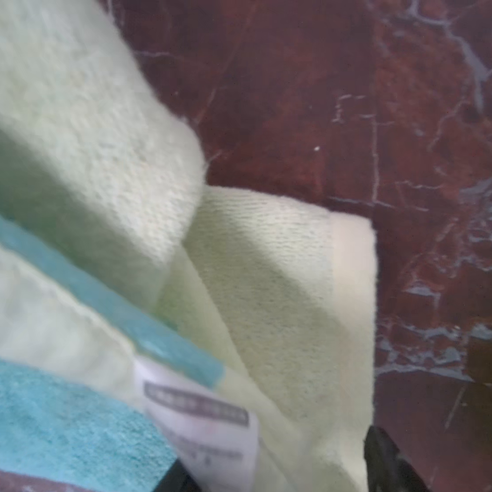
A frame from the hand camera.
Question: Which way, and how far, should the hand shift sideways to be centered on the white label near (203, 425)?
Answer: 1.9cm left to line up with the white label near (203, 425).

